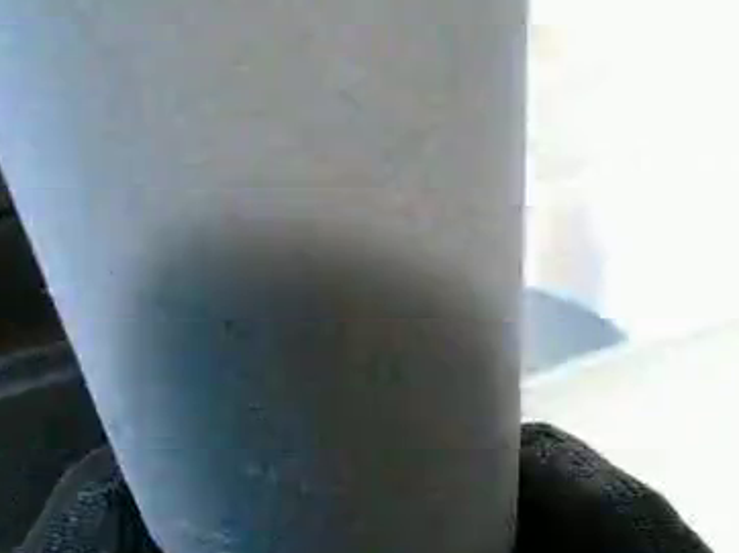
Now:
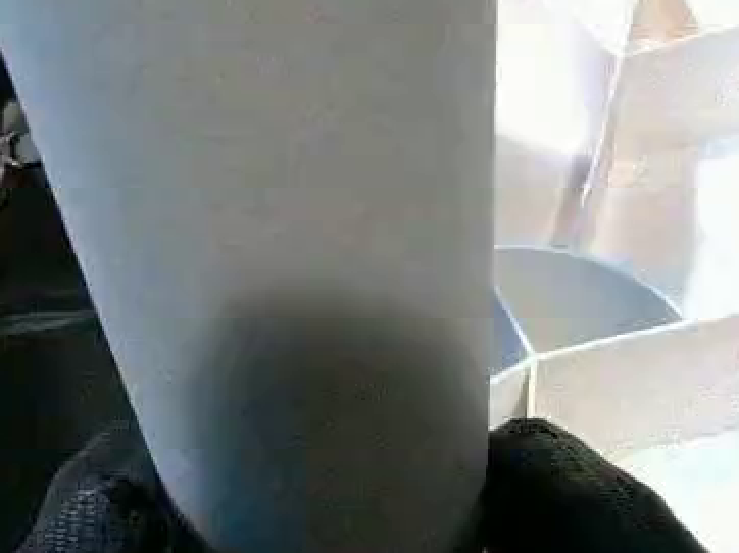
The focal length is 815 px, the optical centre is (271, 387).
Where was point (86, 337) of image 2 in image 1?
out of view
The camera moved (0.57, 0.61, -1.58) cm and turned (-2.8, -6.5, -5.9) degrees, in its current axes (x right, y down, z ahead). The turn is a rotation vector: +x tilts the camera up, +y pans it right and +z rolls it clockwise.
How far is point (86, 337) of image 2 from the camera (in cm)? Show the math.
Same point in image 1: out of view, so can't triangulate
Estimated depth ≈ 25.8 cm
